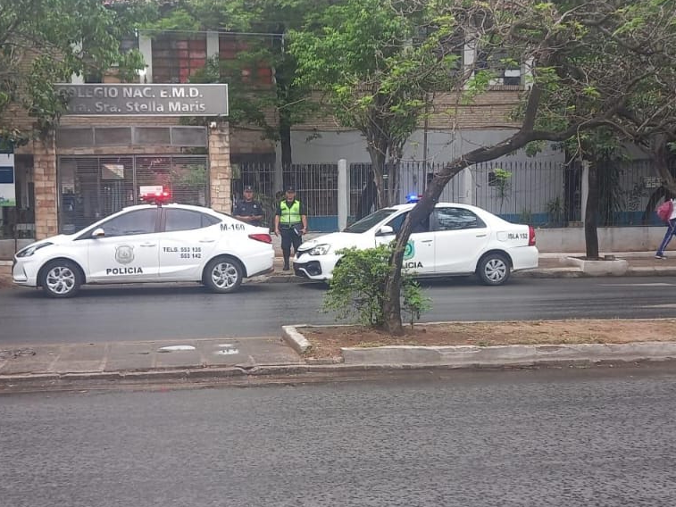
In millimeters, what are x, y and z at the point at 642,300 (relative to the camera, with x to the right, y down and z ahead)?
(4682, 724, 13254)

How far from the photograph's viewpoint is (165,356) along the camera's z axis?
8.39 m

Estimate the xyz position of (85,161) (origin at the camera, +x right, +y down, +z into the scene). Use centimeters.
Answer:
(-625, -229, 2023)

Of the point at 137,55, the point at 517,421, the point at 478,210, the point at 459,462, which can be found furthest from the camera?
the point at 478,210

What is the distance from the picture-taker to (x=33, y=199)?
22.4m

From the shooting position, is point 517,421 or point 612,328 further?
point 612,328

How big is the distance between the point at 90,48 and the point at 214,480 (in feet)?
20.7

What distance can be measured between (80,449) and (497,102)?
21.8 m

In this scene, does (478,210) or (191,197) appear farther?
(191,197)

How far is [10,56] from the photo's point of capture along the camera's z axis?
899 centimetres

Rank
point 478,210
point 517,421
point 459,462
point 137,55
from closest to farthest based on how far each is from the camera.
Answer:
point 459,462 < point 517,421 < point 137,55 < point 478,210

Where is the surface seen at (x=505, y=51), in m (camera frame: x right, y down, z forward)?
(1.90, -2.31, 9.68)

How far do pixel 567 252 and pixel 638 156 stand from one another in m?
5.36

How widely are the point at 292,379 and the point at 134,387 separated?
1.46 m

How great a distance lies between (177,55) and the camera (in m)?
23.4

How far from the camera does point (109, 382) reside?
761 cm

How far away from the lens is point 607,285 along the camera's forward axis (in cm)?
1582

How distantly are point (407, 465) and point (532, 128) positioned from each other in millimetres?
5096

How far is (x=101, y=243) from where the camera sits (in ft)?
43.8

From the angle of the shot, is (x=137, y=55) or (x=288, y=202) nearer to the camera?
(x=137, y=55)

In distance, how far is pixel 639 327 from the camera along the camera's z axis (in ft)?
32.5

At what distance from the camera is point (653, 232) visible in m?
23.2

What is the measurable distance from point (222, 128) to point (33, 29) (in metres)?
11.9
